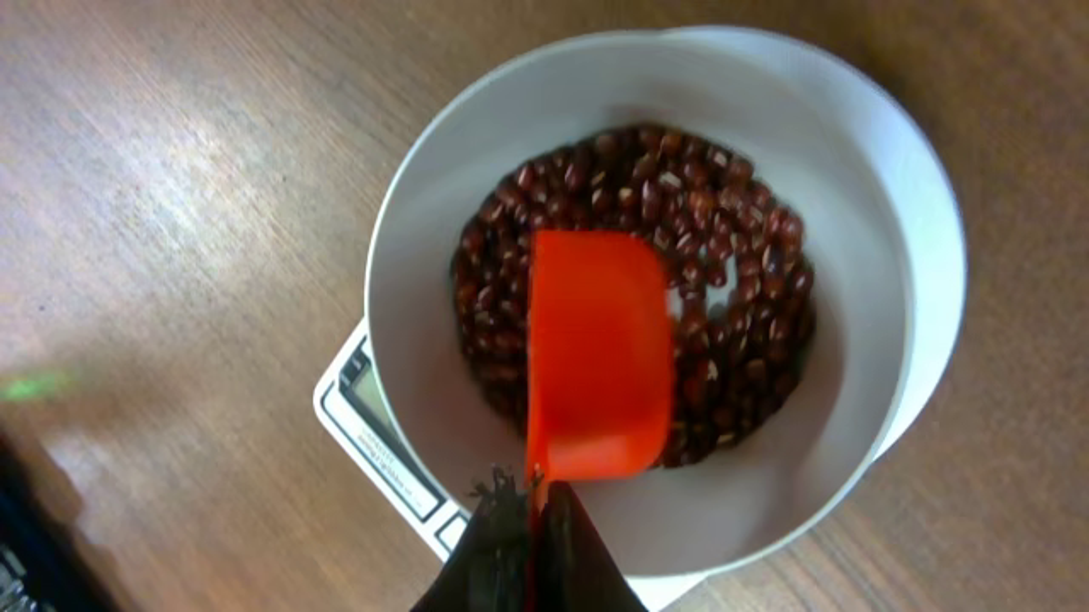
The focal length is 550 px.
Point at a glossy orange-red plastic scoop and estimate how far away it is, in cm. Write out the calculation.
Pixel: (599, 308)
Edges: (599, 479), (602, 234)
Size in the image = √((602 - 599)² + (479 - 234)²) = 245 px
Actual size ≈ 5.1 cm
Distance = focal length × actual size / size in the image = 550 × 5.1 / 245 = 11.4 cm
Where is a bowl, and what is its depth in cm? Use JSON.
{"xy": [693, 519], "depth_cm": 13.5}
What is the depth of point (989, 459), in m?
0.173
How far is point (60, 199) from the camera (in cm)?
29.1
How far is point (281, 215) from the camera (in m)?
0.247
